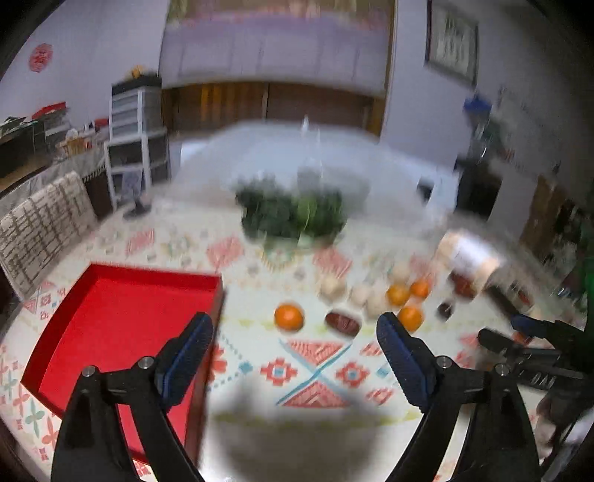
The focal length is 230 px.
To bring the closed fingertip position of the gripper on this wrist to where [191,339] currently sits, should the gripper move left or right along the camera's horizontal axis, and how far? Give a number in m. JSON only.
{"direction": "left", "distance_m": 0.044}

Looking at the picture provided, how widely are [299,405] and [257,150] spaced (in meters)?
0.56

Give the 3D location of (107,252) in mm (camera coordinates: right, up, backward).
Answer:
(-364, -3, -333)

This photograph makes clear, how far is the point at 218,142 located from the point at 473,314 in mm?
667

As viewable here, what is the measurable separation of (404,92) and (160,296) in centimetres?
166.2

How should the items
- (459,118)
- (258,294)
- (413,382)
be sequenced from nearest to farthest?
(413,382) < (258,294) < (459,118)

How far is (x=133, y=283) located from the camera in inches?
10.84

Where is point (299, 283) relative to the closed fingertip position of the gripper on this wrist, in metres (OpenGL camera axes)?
(0.006, -0.012, -0.201)

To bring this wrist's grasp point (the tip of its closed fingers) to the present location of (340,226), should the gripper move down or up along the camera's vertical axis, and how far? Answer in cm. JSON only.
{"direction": "up", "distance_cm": 8.0}

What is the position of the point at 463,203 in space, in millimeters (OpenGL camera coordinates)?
(1187, 340, -1271)

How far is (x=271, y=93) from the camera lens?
125.8 centimetres

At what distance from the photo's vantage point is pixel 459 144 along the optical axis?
1.27 m

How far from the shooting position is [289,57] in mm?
1016

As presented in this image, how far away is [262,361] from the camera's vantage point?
22.1 centimetres

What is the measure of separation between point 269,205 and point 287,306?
21.4 centimetres

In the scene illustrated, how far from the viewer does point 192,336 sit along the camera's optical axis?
86mm

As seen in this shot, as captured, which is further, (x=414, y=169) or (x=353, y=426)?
(x=414, y=169)

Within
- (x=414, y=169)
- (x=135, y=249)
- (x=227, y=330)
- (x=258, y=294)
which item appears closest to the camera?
(x=227, y=330)

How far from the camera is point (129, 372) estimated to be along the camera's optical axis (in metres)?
0.06

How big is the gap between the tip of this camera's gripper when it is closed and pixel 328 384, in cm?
13.1

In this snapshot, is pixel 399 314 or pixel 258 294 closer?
pixel 399 314

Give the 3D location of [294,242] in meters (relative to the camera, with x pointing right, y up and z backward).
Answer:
(-0.002, 0.015, -0.389)

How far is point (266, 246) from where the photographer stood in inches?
15.82

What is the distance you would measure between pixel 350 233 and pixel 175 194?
42.4cm

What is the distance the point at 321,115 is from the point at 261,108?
0.41 m

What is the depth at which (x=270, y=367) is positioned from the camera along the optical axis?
0.711 ft
